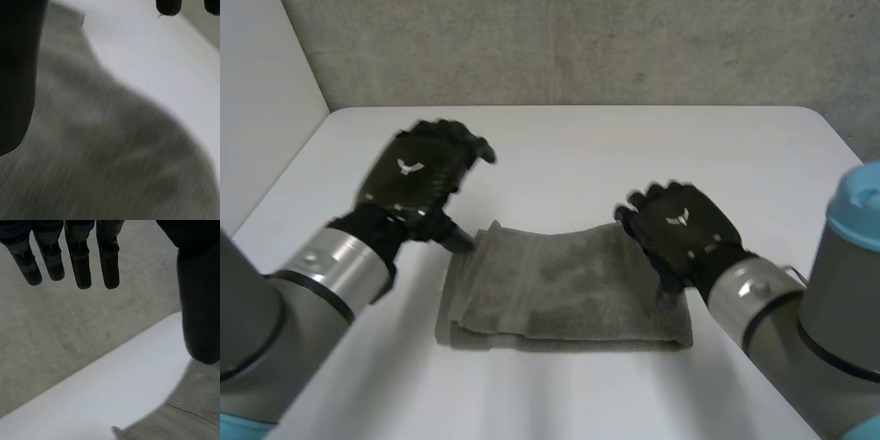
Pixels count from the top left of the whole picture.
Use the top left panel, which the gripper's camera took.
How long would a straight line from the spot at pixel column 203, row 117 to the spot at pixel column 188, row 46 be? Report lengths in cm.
Straight line: 24.5 cm.
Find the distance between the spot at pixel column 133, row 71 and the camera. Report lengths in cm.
It's 45.2 cm away.
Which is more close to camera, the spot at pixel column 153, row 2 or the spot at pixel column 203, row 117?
Going with the spot at pixel column 203, row 117.
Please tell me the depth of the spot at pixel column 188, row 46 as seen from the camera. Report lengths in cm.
Depth: 64.8 cm.
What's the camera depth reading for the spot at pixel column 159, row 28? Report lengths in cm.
Around 63.8 cm.
